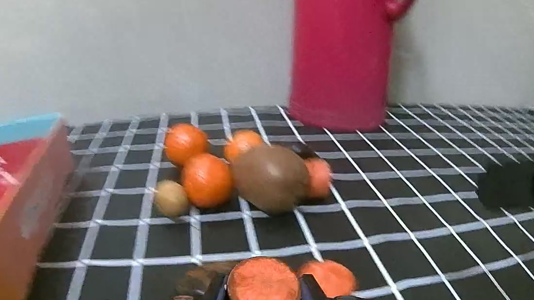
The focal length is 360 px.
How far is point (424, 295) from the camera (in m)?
0.205
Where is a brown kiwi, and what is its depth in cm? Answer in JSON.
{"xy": [270, 177], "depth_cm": 26.0}
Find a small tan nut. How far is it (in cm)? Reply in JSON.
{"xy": [171, 198], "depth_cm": 26.1}
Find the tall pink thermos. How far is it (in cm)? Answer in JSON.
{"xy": [345, 2], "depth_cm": 35.7}
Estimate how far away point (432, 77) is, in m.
0.546
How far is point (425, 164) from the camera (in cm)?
36.4
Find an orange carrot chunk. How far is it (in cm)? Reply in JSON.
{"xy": [263, 293], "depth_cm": 13.2}
